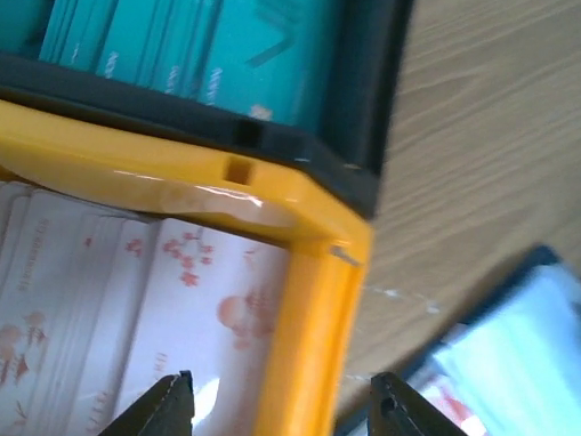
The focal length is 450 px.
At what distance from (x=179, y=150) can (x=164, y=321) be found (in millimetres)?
76

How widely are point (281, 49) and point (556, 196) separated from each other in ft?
0.51

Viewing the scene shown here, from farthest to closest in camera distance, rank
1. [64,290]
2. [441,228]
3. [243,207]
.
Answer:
[441,228] > [64,290] > [243,207]

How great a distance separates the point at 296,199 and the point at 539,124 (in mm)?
169

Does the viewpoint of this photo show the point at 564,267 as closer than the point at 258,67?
No

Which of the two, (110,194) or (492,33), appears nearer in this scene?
(110,194)

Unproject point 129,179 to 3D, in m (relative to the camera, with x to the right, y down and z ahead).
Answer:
(-0.043, -0.010, 0.119)

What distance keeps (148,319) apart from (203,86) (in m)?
0.09

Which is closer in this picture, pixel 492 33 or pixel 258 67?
pixel 258 67

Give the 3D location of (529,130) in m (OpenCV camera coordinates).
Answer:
(0.118, -0.043, 0.227)

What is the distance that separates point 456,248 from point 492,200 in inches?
1.21

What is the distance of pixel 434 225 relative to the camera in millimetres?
211

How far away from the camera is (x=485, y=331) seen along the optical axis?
0.644 feet

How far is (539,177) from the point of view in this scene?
0.23m

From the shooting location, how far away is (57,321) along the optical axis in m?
0.16

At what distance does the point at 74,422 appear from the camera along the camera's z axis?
0.15 metres

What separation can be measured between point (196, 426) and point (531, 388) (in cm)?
14.6

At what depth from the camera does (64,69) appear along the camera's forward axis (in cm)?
11.1

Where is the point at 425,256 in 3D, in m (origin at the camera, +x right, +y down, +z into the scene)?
(0.062, 0.018, 0.208)

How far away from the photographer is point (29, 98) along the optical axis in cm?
10.9

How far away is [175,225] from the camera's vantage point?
0.17 metres

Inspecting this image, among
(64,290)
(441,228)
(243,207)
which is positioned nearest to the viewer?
(243,207)

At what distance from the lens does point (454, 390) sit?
191 mm
